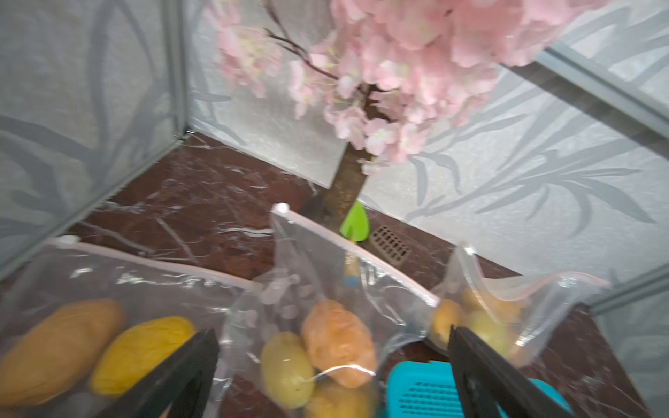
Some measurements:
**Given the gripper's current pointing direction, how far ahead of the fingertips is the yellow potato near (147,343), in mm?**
Roughly 89 mm.

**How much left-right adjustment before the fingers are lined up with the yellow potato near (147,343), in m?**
0.186 m to the left.

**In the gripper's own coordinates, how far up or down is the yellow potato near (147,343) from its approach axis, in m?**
0.131 m down.

